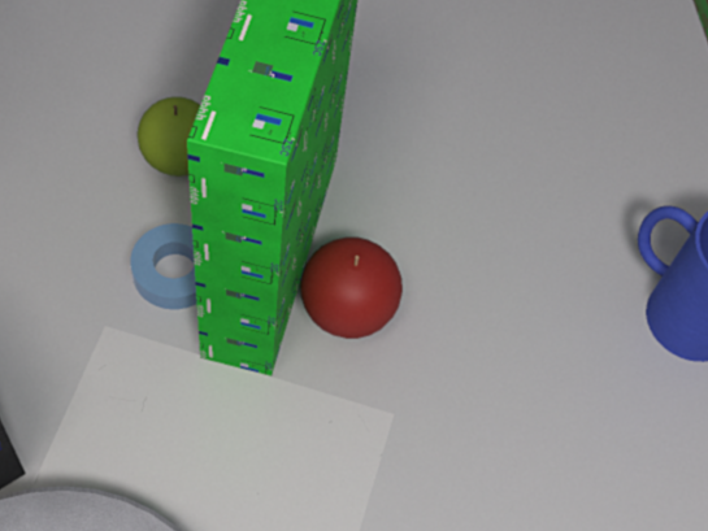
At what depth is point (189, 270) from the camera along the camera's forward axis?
2.958 ft

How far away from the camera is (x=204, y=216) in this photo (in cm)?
68.9

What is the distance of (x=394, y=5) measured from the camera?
105.7cm

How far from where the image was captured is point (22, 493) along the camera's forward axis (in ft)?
2.481

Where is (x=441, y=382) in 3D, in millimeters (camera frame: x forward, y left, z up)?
(874, -66, -89)

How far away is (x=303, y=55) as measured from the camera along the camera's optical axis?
662 millimetres

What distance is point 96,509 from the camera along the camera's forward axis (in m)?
0.767

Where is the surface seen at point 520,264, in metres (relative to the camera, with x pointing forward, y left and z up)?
(0.932, -0.134, 0.001)

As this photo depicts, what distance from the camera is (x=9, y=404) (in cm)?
83.4

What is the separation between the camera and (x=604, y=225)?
0.959 m

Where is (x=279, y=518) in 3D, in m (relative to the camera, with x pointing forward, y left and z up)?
(0.809, 0.052, -0.178)

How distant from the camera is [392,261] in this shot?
85.5 cm
